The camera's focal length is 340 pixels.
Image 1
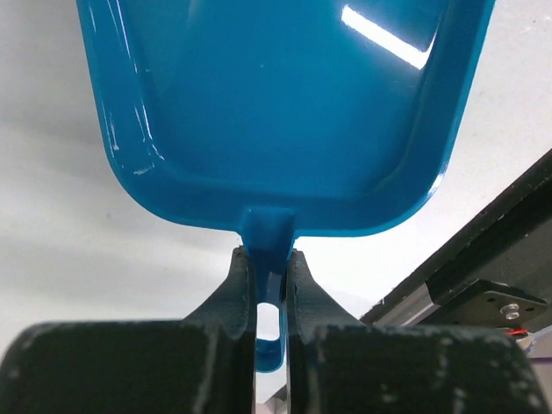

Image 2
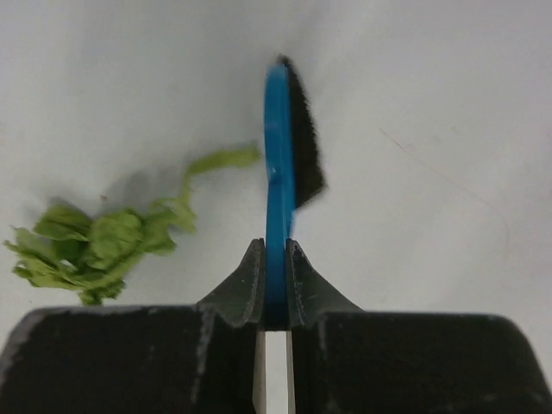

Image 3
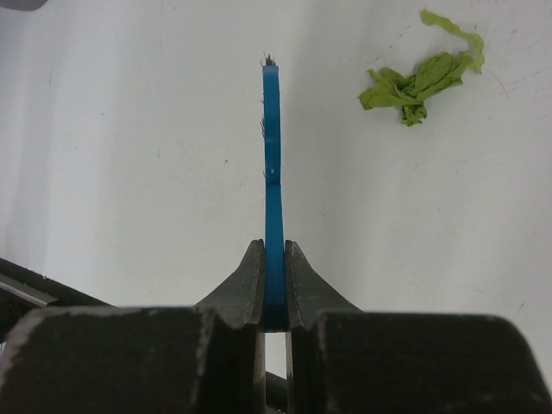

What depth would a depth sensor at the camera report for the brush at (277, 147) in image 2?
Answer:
15.8 cm
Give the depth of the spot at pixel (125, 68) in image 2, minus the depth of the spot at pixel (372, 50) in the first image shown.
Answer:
7.6 cm
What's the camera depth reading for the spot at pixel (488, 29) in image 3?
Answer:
33.7 cm
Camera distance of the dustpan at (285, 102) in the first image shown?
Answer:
13.1 cm
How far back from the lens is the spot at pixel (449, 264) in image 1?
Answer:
26.4 cm
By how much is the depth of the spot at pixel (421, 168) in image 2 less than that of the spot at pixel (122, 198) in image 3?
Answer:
24.3 cm
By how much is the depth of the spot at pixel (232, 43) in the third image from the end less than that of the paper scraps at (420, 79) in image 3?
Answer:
21.2 cm
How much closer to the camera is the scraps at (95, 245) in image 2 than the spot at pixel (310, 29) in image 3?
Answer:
18.1 cm
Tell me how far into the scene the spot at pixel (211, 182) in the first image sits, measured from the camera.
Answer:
13.8 cm
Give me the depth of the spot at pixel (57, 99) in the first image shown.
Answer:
16.1 cm
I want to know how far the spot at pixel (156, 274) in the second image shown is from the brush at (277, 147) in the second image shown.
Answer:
14.9 cm
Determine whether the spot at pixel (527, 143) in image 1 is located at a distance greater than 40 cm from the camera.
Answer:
no
